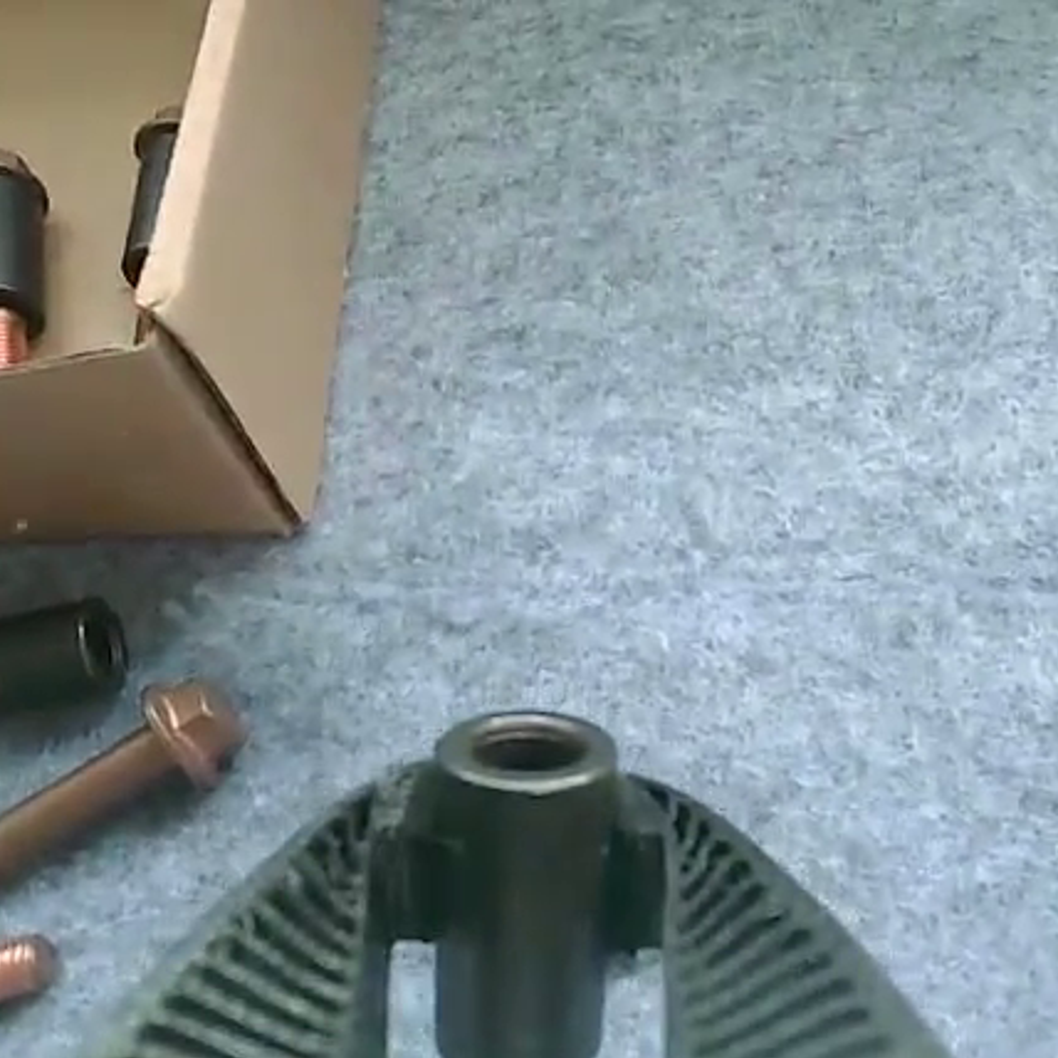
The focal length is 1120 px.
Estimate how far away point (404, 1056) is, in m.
0.186
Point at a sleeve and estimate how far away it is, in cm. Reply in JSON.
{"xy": [515, 891], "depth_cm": 10.9}
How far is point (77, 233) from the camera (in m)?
0.260
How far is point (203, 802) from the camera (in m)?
0.209
